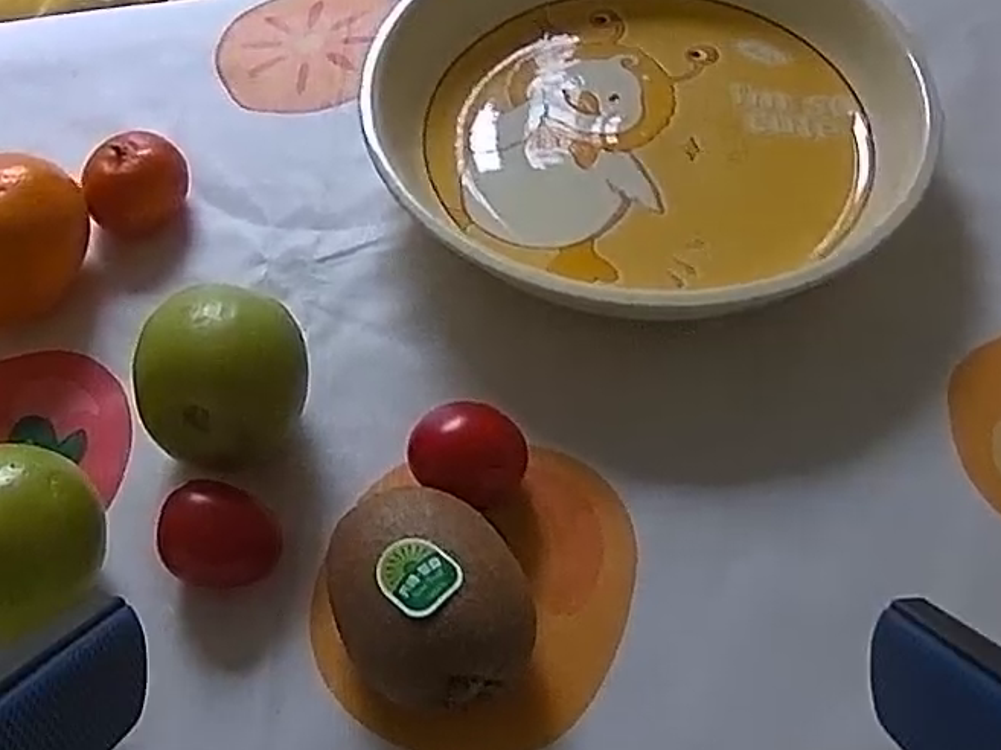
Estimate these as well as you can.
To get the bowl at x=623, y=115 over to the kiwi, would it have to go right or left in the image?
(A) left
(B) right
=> A
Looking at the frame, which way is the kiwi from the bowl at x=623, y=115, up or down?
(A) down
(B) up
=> A
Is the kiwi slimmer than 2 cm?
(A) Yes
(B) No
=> B
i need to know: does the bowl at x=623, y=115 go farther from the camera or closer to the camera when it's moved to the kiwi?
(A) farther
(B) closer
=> B
